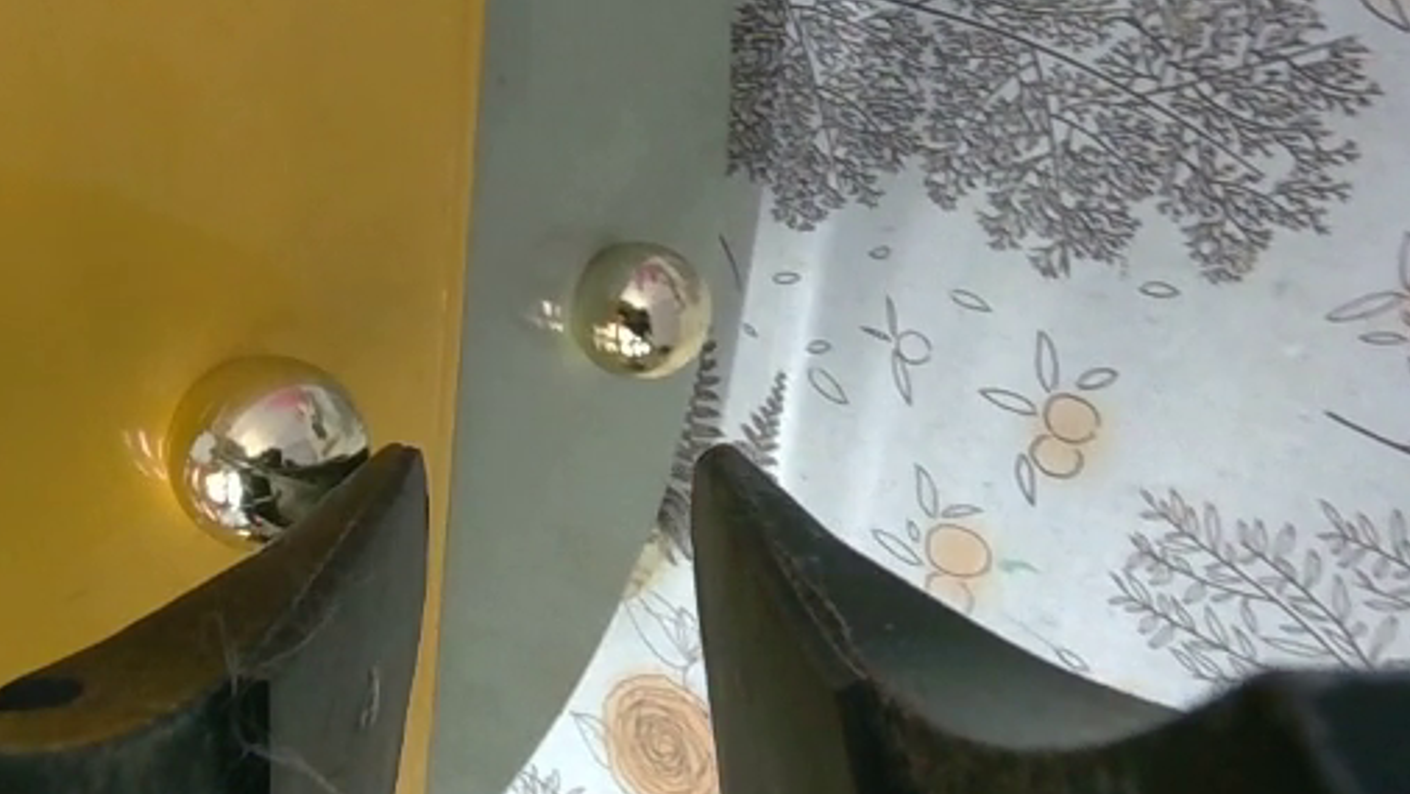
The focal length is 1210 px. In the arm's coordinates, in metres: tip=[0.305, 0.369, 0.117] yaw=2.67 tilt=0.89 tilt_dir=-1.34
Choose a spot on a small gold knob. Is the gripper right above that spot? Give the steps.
Small gold knob: at (661, 321)
Going straight down, the gripper lands at: (919, 305)
Gap right in the image ≈ -0.019 m
Gap up in the image ≈ 0.006 m
Image right, in the arm's axes = (cos(yaw), sin(yaw)) = (cos(2.67), sin(2.67)) = (-0.891, 0.454)
Image up, in the arm's axes = (-sin(yaw), cos(yaw)) = (-0.454, -0.891)
Move = gap right · image right + gap up · image up = -0.019 · (-0.891, 0.454) + 0.006 · (-0.454, -0.891) = (0.014, -0.014) m
New position = tip + move = (0.305, 0.369) + (0.014, -0.014) = (0.319, 0.355) m
Distance to move = √(0.014² + (-0.014)²) = 0.01980 m
Lined up (within 0.02 m)? 0.01980 < 0.02, so yes
